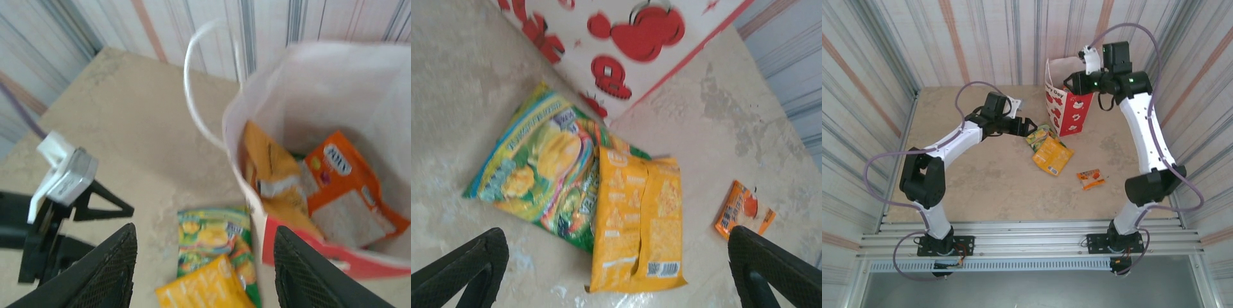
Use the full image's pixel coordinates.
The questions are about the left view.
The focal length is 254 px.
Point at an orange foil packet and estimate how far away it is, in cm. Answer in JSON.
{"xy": [350, 193], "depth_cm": 30.5}
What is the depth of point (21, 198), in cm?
25.8
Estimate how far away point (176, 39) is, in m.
0.585
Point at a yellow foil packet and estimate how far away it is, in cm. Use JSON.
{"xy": [272, 173], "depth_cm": 28.7}
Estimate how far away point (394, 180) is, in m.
0.287
